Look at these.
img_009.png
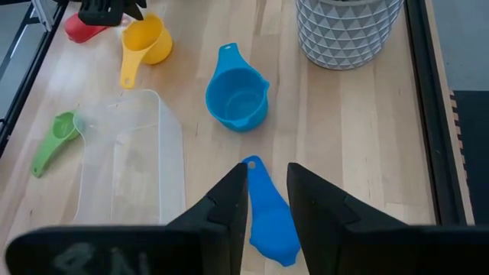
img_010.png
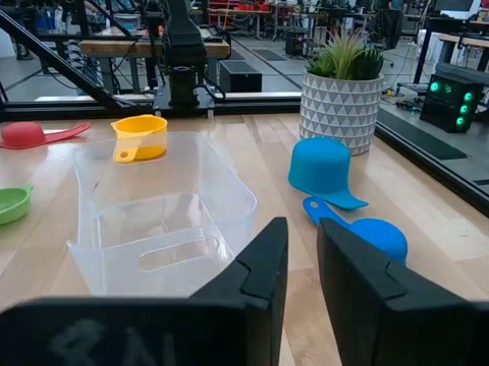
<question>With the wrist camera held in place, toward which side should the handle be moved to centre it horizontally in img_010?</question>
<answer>left</answer>
